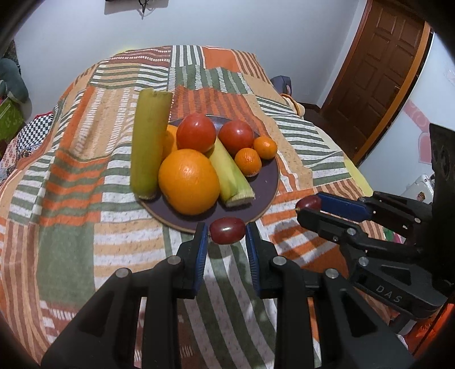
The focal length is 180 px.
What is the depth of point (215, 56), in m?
0.458
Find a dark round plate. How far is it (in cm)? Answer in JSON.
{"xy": [264, 184], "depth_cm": 22.1}
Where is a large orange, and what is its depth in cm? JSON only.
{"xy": [188, 182], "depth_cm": 15.0}
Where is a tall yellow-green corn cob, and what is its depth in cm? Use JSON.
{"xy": [149, 142], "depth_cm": 14.4}
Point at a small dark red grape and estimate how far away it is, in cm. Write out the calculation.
Location: (227, 230)
Edge pixels: (225, 217), (231, 244)
Size in the image = sqrt((231 - 225)^2 + (244 - 217)^2) = 28 px
Real size ≈ 2.0 cm
Distance = focal length * real size / size in the image = 180 * 2.0 / 28 = 12.9 cm
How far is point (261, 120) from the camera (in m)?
0.328
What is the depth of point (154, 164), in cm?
15.7
